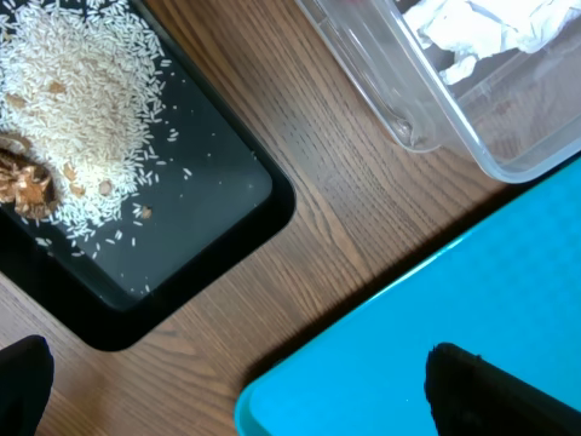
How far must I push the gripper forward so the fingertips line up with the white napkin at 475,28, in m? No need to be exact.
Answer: 0.18 m.
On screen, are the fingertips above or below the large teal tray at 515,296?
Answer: Below.
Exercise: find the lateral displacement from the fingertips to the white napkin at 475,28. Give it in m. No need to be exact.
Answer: Right 0.14 m.
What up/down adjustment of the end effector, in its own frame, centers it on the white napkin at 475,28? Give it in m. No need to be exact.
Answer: Up 0.07 m.
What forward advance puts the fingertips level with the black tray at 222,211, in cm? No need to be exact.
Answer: 20 cm.
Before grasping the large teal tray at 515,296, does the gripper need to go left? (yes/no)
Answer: No.
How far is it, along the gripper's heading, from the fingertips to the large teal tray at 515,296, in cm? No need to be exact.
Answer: 20 cm.
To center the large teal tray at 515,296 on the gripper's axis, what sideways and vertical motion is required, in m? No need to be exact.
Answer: Right 0.23 m and down 0.13 m.
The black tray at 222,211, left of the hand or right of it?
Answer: Left.
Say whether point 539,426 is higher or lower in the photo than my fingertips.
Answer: Lower.
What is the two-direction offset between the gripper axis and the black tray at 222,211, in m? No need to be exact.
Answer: Left 0.01 m and down 0.05 m.
